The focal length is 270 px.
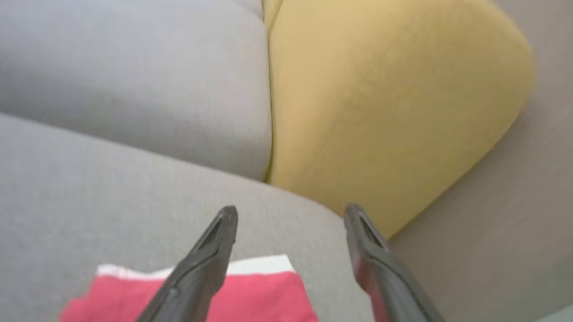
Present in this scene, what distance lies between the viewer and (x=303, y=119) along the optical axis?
50.3cm

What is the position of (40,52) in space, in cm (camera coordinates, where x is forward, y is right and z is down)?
(42.0, -38.3, -16.9)

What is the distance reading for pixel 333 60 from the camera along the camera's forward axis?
1.531 ft

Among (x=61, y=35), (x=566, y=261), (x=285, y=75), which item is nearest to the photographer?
(x=566, y=261)

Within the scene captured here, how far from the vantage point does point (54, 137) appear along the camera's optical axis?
27.7 cm

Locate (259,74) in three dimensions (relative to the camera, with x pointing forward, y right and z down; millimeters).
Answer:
(775, -76, -238)

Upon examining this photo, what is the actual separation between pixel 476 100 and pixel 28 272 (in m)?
0.528

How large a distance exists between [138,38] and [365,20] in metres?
0.455

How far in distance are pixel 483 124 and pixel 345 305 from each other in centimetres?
35.2

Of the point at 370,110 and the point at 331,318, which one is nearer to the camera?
the point at 331,318

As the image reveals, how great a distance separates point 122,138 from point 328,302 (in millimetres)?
402

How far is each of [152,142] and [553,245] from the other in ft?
2.111

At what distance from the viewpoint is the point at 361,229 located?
3.53 inches

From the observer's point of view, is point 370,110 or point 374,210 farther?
point 374,210

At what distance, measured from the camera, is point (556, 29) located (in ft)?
1.504

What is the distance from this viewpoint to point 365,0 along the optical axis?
1.530ft

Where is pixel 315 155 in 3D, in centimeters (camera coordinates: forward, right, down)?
(45.8, 5.0, -0.8)

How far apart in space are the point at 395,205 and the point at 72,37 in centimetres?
65.3

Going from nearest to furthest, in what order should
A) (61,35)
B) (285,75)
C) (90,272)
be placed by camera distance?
1. (90,272)
2. (61,35)
3. (285,75)

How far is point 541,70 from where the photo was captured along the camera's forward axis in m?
0.457

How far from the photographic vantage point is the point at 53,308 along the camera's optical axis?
0.156 meters

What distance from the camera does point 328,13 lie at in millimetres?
595
